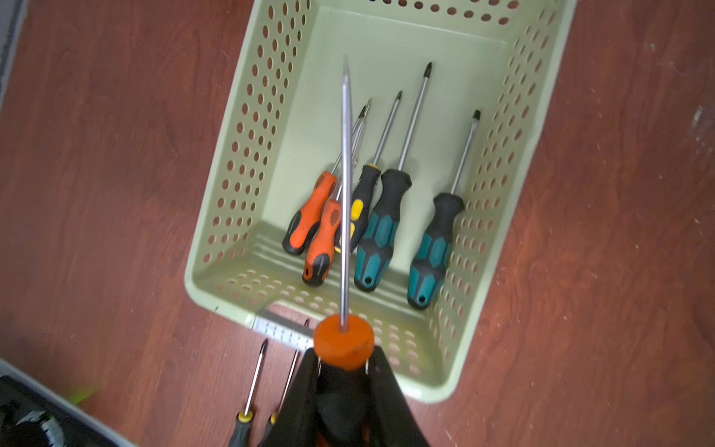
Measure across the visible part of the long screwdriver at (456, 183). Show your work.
Actual size: about 17.8 cm
Opposite edges: (415, 307), (480, 113)
Apparent size = sqrt((480 - 415)^2 + (307 - 113)^2) = 205 px
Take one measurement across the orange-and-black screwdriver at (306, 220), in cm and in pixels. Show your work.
Actual size: about 8.6 cm
Opposite edges: (288, 252), (334, 173)
Apparent size = sqrt((334 - 288)^2 + (252 - 173)^2) = 91 px
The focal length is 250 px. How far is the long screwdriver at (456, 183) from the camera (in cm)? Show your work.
Distance from the camera = focal length * actual size / apparent size = 250 * 17.8 / 205 = 21.7 cm
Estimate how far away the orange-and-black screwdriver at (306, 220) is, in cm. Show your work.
Distance from the camera = focal length * actual size / apparent size = 250 * 8.6 / 91 = 23.6 cm
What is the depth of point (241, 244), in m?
0.25
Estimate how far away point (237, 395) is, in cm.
28.1
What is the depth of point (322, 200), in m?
0.25
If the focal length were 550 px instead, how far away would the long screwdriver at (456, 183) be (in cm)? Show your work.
Distance from the camera = focal length * actual size / apparent size = 550 * 17.8 / 205 = 47.8 cm
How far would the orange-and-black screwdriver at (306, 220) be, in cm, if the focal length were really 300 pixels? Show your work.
Distance from the camera = focal length * actual size / apparent size = 300 * 8.6 / 91 = 28.4 cm
